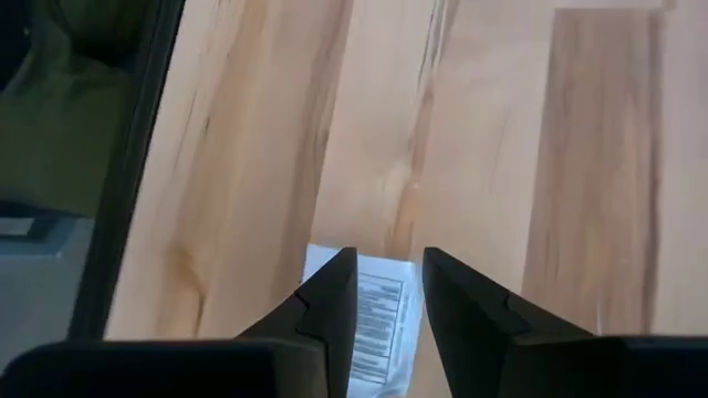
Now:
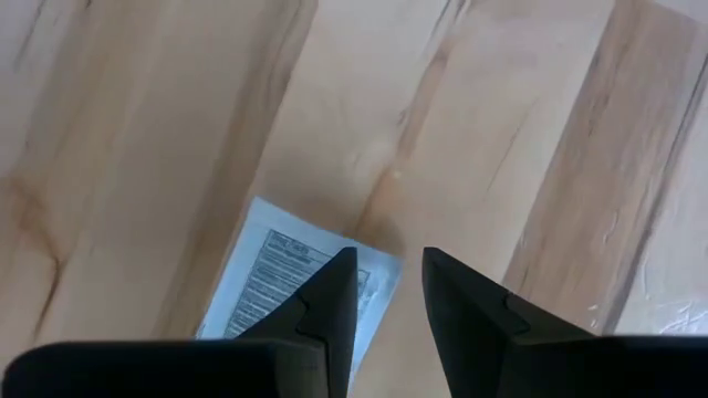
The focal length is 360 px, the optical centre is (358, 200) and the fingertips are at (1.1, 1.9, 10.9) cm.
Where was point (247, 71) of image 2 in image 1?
[300, 139]
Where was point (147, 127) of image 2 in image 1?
[245, 196]
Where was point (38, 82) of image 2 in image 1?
[183, 183]
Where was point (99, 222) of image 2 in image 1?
[223, 264]
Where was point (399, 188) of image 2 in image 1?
[419, 197]
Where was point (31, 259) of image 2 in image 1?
[186, 295]
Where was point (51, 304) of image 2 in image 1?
[199, 329]
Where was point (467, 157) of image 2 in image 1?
[467, 160]
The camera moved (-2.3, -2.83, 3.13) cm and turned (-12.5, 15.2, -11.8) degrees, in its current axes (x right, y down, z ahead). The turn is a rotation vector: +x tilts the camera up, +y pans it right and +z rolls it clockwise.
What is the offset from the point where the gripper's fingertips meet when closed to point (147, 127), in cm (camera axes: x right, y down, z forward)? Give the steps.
In image 1: (245, 196)
Lens distortion: small
Corrected for the turn = (245, 196) rotated by (12.5, -15.2, 11.8) degrees = (134, 72)
Shift in y = 72 - 127 = -55 px
Pixels from centre = 72 - 200 = -128 px
Depth = (focal length × move down - pixels from centre × move ahead) / shift = (360 × (-2.83) - (-128) × 3.13) / (-55) = (-1018.8 - (-400.64)) / (-55) = -618.16 / (-55) = 11.2 cm
Right of the camera = (x - centre x) × depth / focal length = (147 - 358) × 11.2 / 360 = -6.6 cm
Down from the camera = (y - centre y) × depth / focal length = (127 - 200) × 11.2 / 360 = -2.3 cm
Offset = (right, down, depth) - fingertips = (-6.6, -2.3, 11.2) - (1.1, 1.9, 10.9) = (-7.7, -4.2, 0.3) cm
Between the fingers? no
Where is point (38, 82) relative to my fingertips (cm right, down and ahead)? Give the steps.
In image 1: (183, 183)
Lens distortion: small
Corrected for the turn = (183, 183) rotated by (12.5, -15.2, 11.8) degrees = (49, 34)
Shift in y = 34 - 82 = -48 px
Pixels from centre = 34 - 200 = -166 px
Depth = (focal length × move down - pixels from centre × move ahead) / shift = (360 × (-2.83) - (-166) × 3.13) / (-48) = (-1018.8 - (-519.58)) / (-48) = -499.22 / (-48) = 10.4 cm
Right of the camera ≈ -9.4 cm
Down from the camera ≈ -3.5 cm
Offset = (right, down, depth) - fingertips = (-9.4, -3.5, 10.4) - (1.1, 1.9, 10.9) = (-10.5, -5.4, -0.5) cm
Between the fingers? no
